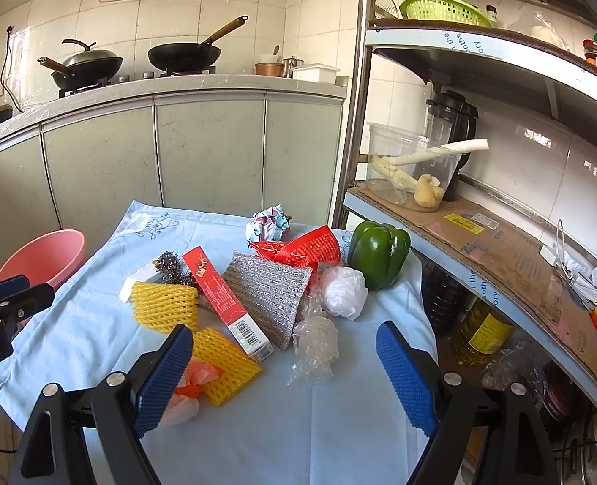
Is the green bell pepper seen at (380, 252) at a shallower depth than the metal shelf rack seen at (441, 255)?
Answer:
Yes
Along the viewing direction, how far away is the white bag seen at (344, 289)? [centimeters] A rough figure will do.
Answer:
27 centimeters
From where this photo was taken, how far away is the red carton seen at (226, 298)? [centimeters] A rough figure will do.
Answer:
24 centimeters
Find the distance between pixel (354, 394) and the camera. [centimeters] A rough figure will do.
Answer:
21 centimeters
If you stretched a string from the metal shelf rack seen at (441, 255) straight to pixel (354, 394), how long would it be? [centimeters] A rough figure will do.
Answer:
32 centimeters
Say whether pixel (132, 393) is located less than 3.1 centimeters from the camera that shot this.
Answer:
No
